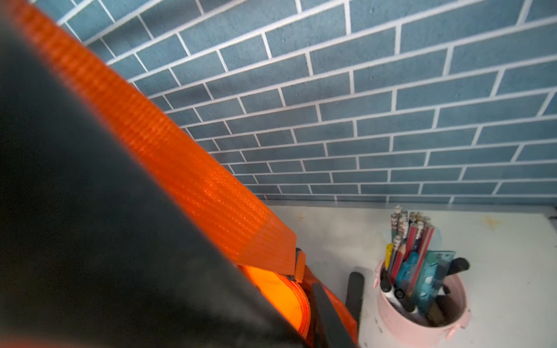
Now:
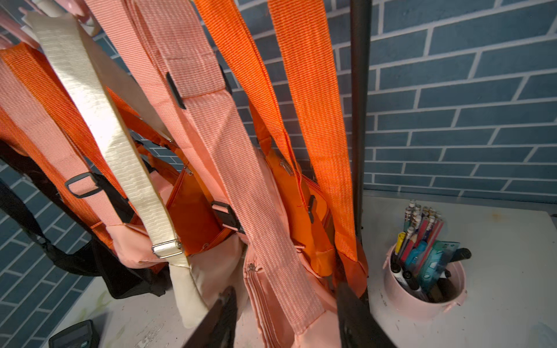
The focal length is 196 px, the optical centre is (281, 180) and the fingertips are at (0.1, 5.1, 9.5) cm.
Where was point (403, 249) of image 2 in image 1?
[392, 263]
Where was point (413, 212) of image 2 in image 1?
[399, 218]
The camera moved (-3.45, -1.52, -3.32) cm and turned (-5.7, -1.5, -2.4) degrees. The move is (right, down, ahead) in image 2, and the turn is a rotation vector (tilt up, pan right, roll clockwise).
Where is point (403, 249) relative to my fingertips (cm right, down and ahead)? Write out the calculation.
In image 1: (392, 263)
Lens distortion: small, but non-square pixels can throw off triangulation
Estimated depth ≈ 29.0 cm
Right of the camera ≈ 18.1 cm
Down from the camera ≈ 9.6 cm
Offset = (right, down, depth) - fingertips = (18.1, 9.6, 29.0) - (0.1, 5.1, 9.5) = (18.0, 4.5, 19.5) cm
Is that point where the fingertips would close? no
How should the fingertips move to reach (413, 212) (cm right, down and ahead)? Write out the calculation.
In image 1: (399, 218)
Lens distortion: small
Without the rotation = (399, 218) rotated by (5.7, 1.5, 2.4) degrees = (403, 204)
Parallax in x = 403 - 413 = -10 px
Pixels from centre = 403 - 281 = 122 px
Depth = (focal length * move right - pixels from centre * move ahead) / parallax = (196 * (-3.45) - 122 * (-3.32)) / (-10) = (-676.2 - (-405.04)) / (-10) = -271.16 / (-10) = 27.1 cm
Right of the camera ≈ 18.3 cm
Down from the camera ≈ 4.1 cm
Offset = (right, down, depth) - fingertips = (18.3, 4.1, 27.1) - (0.1, 5.1, 9.5) = (18.2, -1.0, 17.6) cm
Is that point where the fingertips would close? no
